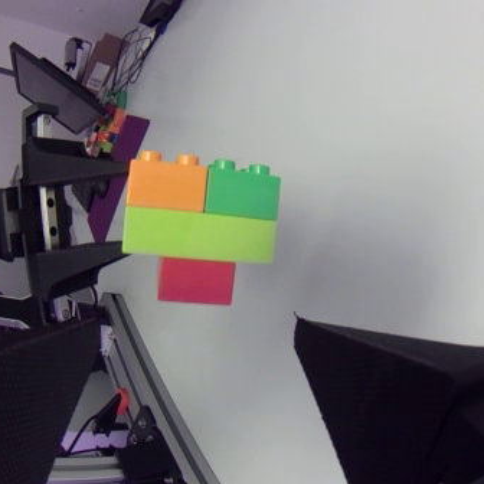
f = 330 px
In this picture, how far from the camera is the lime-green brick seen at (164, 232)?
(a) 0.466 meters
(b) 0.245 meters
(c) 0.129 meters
c

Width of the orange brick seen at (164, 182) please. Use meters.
0.018 meters

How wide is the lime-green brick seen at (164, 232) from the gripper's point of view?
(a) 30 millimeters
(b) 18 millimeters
b

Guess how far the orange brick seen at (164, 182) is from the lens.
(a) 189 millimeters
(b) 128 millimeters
b

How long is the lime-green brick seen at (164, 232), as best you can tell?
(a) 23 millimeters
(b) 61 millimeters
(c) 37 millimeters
b

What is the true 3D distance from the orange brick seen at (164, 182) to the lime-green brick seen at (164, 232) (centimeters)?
2.0 centimeters

